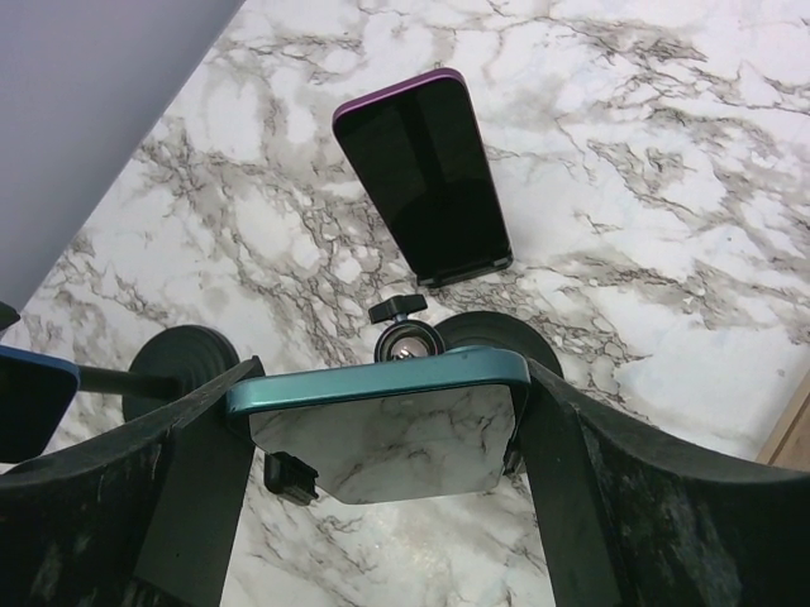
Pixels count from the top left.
Q1. Would the right arm have the shorter reach to the round-based stand at (193, 354), if arms stood at the photo's left and right edges?
A1. no

Q2. The round-based stand at (193, 354) would linger in the frame longest under a pan in which direction, left or right?
A2. left

